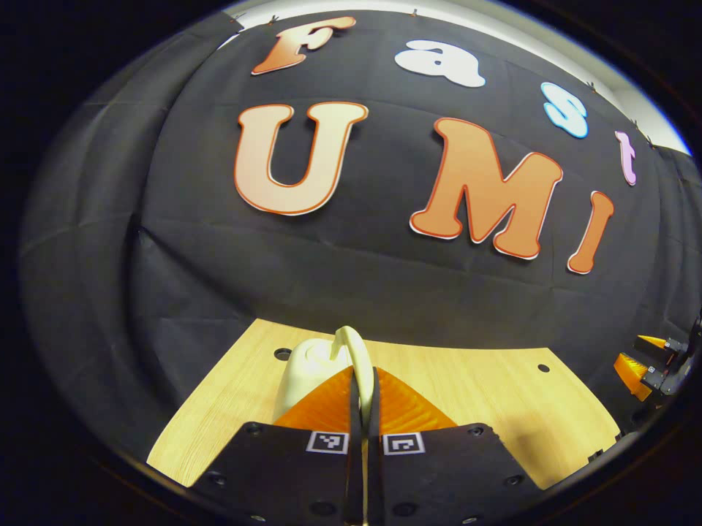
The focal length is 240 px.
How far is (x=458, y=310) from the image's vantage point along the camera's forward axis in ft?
2.075

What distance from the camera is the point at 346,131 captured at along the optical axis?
1.438 feet

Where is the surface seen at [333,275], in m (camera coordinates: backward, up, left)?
(-0.604, -0.038, 0.045)

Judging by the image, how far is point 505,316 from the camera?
63.3 centimetres

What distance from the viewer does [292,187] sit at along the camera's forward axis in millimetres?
509

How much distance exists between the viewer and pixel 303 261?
1.938ft

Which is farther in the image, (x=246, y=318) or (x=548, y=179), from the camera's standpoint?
(x=246, y=318)

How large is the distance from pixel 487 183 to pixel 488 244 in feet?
0.595

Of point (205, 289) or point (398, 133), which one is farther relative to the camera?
point (205, 289)

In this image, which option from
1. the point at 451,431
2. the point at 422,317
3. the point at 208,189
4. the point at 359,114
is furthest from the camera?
the point at 422,317

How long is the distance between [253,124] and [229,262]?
1.407ft

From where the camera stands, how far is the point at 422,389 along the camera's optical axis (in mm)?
520

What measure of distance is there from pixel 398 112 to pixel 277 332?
0.769 meters

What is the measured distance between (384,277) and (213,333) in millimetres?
640

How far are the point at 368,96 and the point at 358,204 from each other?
30.8 cm

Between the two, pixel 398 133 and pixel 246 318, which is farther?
pixel 246 318

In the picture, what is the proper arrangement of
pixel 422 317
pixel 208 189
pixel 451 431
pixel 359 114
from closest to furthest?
1. pixel 451 431
2. pixel 359 114
3. pixel 208 189
4. pixel 422 317

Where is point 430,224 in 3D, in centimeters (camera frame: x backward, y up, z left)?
(-52.2, 10.4, -18.6)

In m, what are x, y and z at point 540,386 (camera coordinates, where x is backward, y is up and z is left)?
(-0.468, -0.464, -0.615)

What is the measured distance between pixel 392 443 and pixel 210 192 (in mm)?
678

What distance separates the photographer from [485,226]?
507 millimetres

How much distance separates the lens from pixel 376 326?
67.2 cm

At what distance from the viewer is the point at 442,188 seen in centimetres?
48.3
